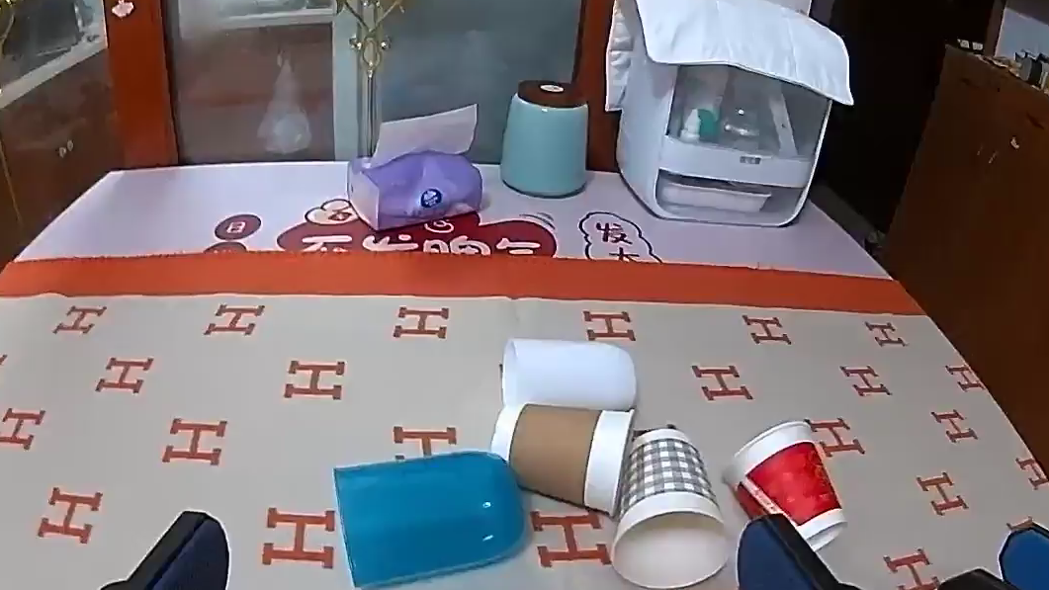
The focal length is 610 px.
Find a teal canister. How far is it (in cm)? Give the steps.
Location: (546, 142)
Endpoints: (503, 136), (586, 143)
Apparent size = sqrt((586 - 503)^2 + (143 - 136)^2) = 83 px
Real size: about 10.5 cm
Distance from the camera = focal length * real size / apparent size = 610 * 10.5 / 83 = 77.2 cm
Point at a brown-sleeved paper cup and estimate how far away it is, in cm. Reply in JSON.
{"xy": [564, 454], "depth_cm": 35.9}
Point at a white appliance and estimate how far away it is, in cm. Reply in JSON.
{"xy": [727, 123], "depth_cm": 67.1}
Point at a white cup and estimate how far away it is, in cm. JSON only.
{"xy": [568, 375], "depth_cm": 41.6}
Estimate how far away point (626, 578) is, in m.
0.342
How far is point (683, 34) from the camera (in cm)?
57.8
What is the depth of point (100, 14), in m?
0.693
